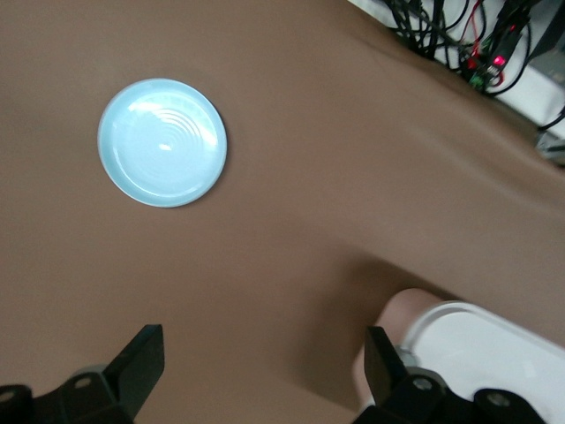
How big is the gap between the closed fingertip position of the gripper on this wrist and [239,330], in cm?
41.9

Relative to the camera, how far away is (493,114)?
546mm

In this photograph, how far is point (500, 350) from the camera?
0.42 meters

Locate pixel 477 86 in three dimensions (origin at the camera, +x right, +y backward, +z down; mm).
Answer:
(306, -541, -207)

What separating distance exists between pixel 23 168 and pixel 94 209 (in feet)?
0.39

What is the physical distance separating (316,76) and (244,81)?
109mm

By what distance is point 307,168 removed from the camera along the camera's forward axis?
53.6 centimetres

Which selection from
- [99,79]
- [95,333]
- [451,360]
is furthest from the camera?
[95,333]

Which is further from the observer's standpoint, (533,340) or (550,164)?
(550,164)

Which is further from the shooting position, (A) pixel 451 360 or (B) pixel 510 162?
(B) pixel 510 162

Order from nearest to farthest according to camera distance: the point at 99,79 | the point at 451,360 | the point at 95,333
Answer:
the point at 451,360
the point at 99,79
the point at 95,333

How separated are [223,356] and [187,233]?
21.1 centimetres

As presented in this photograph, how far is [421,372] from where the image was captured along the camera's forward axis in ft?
0.38

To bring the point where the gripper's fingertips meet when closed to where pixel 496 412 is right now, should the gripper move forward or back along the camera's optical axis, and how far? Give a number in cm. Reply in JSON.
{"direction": "back", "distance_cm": 7.3}

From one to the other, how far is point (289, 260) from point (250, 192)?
12.5 cm

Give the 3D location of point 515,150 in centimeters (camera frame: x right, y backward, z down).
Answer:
(37.3, -55.0, -10.6)

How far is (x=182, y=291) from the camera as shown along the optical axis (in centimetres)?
54.5

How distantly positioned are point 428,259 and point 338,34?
0.39m

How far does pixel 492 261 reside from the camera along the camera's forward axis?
22.52 inches

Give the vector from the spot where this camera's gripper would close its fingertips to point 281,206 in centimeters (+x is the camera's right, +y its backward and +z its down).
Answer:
(0.4, -37.6, -7.7)

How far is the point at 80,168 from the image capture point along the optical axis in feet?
1.69

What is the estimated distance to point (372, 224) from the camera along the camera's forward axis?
21.76 inches

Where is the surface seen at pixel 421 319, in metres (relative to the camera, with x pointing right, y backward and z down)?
(0.166, -0.415, 0.126)

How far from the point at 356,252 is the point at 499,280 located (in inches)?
10.01

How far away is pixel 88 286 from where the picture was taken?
53.5 cm

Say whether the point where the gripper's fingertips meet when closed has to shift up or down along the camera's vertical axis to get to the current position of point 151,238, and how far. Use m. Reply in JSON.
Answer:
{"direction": "up", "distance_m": 0.027}

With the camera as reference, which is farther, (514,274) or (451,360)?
(514,274)
